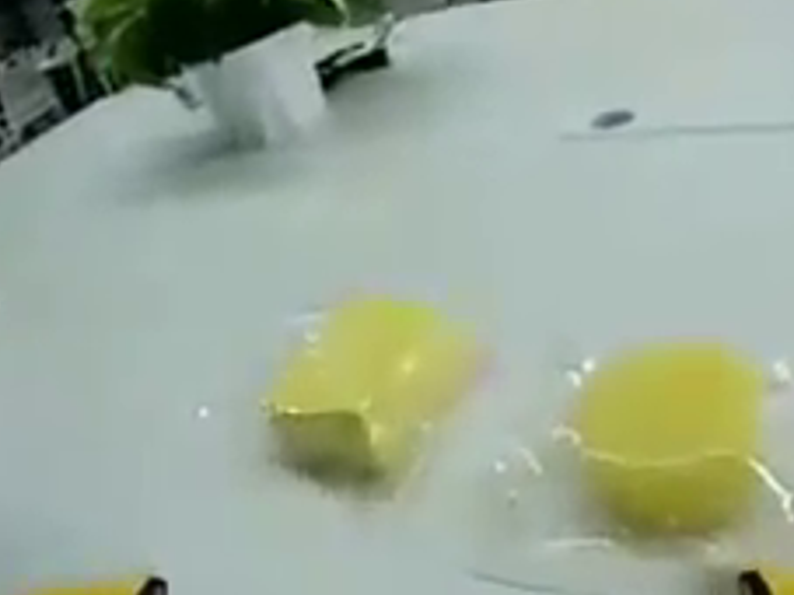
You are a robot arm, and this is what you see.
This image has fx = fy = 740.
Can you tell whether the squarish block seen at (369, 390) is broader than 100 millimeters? No
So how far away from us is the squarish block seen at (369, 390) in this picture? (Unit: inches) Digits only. 13.7
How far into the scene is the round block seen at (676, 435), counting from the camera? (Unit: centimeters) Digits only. 26.5
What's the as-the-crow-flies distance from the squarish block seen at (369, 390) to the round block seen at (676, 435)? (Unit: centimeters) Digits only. 15.0
